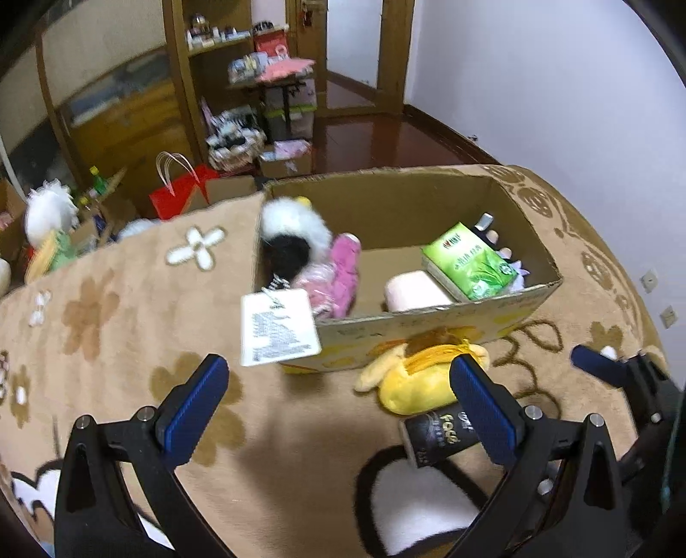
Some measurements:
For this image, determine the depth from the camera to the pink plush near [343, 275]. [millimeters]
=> 232 mm
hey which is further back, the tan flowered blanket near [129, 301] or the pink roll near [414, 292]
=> the tan flowered blanket
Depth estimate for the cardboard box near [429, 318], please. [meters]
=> 0.158 m
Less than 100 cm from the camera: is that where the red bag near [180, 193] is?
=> yes
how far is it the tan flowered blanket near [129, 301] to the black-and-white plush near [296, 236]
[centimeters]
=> 26.8 cm
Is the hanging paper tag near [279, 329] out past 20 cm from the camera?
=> no
